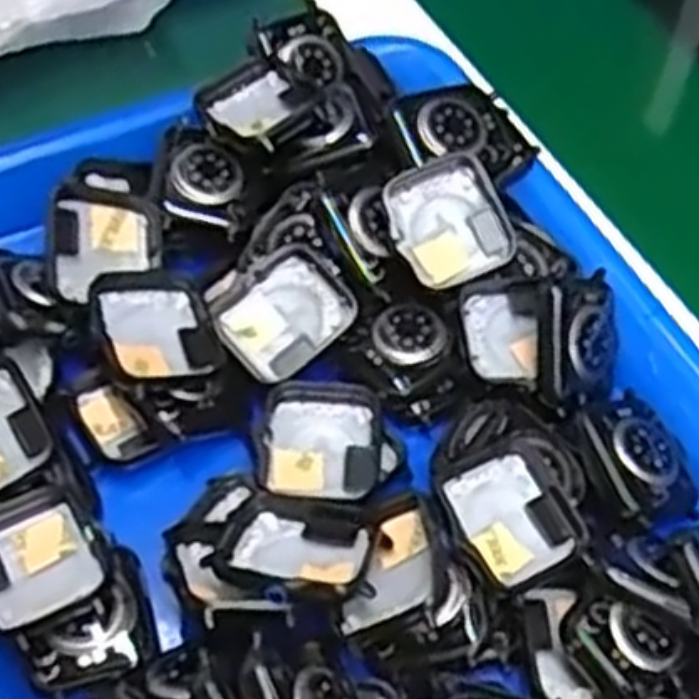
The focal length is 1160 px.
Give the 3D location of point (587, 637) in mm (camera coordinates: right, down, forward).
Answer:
(66, 80, 317)

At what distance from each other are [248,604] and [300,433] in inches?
2.83

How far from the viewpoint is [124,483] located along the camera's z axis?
37.7 cm

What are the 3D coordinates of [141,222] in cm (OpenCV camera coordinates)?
(-7.0, -4.3, 40.4)

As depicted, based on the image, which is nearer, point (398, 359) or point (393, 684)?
point (393, 684)

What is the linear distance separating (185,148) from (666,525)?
20.9 cm

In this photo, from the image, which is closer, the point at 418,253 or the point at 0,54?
the point at 418,253

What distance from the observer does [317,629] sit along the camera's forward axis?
32.0cm

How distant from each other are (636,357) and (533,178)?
0.077 m

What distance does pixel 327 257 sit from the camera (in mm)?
395

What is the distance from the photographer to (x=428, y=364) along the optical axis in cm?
38.1

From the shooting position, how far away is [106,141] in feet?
1.405

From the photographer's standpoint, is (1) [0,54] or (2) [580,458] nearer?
(2) [580,458]

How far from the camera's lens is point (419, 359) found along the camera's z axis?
0.384m

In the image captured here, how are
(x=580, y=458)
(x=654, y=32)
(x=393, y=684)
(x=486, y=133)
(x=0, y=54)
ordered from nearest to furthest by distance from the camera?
1. (x=393, y=684)
2. (x=580, y=458)
3. (x=486, y=133)
4. (x=0, y=54)
5. (x=654, y=32)

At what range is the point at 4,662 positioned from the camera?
330mm

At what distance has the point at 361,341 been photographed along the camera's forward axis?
15.25 inches

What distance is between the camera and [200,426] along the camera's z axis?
1.237 feet

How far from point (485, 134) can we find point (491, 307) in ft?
0.215

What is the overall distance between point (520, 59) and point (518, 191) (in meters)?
0.589

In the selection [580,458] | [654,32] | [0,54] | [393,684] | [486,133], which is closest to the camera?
[393,684]

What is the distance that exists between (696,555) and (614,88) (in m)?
0.744

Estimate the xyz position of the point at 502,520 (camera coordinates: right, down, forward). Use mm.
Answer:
(46, 52, 346)
